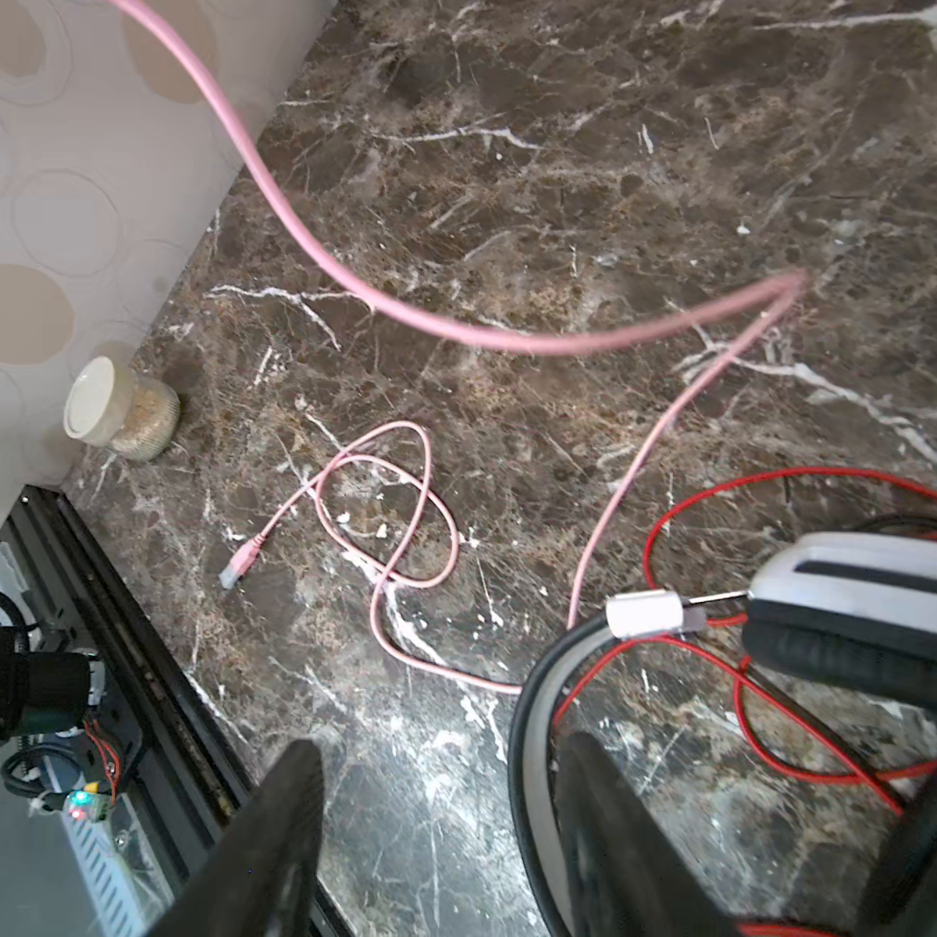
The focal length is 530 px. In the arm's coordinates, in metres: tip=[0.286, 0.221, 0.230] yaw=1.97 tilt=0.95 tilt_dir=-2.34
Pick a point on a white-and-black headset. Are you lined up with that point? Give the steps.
White-and-black headset: pixel (924, 600)
Spot straight below the gripper: (634, 711)
Offset right in the image ≈ 0.106 m
Offset up in the image ≈ 0.036 m
Image right, in the arm's axes = (cos(yaw), sin(yaw)) = (cos(1.97), sin(1.97)) = (-0.389, 0.921)
Image up, in the arm's axes = (-sin(yaw), cos(yaw)) = (-0.921, -0.389)
Move = offset right × image right + offset up × image up = 0.106 × (-0.389, 0.921) + 0.036 × (-0.921, -0.389) = (-0.074, 0.084) m
Target = tip + move = (0.286, 0.221) + (-0.074, 0.084) = (0.212, 0.305) m
Distance to move = √((-0.074)² + 0.084²) = 0.112 m
Lined up (within 0.02 m)? 0.112 ≥ 0.02, so no
